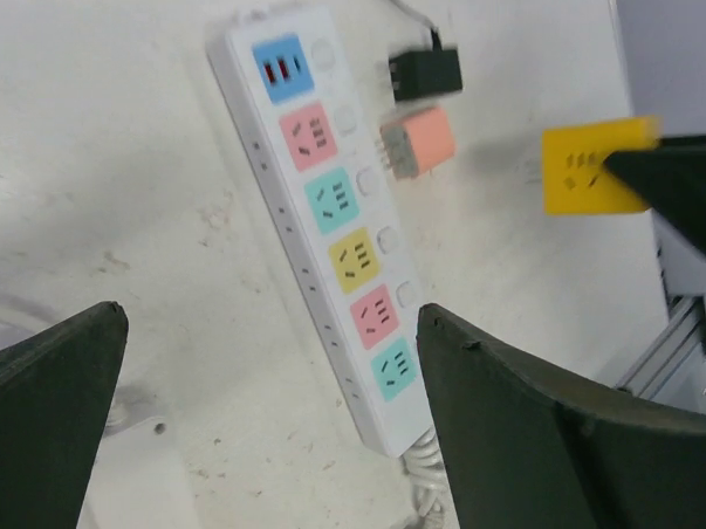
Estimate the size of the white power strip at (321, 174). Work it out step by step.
True span ≈ 30.0 cm
Endpoints: (261, 14), (420, 437)
Apparent span = √((420 − 261)² + (437 − 14)²) = 452 px
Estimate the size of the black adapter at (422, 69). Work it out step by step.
True span ≈ 5.3 cm
Endpoints: (391, 76), (459, 63)
Apparent span = √((459 − 391)² + (76 − 63)²) = 69 px
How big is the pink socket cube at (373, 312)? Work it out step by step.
True span ≈ 3.2 cm
Endpoints: (367, 295), (383, 338)
Apparent span = √((383 − 367)² + (338 − 295)²) = 46 px
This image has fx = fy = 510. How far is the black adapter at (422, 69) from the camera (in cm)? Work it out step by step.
Depth = focal length × true span ÷ apparent span = 510 × 5.3 ÷ 69 = 39.2 cm
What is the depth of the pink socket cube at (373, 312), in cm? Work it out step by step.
Depth = focal length × true span ÷ apparent span = 510 × 3.2 ÷ 46 = 35.5 cm
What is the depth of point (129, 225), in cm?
28.4
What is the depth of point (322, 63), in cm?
31.2
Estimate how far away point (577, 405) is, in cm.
7.4
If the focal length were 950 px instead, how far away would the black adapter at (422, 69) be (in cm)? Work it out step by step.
Depth = focal length × true span ÷ apparent span = 950 × 5.3 ÷ 69 = 73.0 cm
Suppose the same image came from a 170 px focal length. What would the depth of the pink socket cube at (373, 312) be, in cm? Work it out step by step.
Depth = focal length × true span ÷ apparent span = 170 × 3.2 ÷ 46 = 11.8 cm
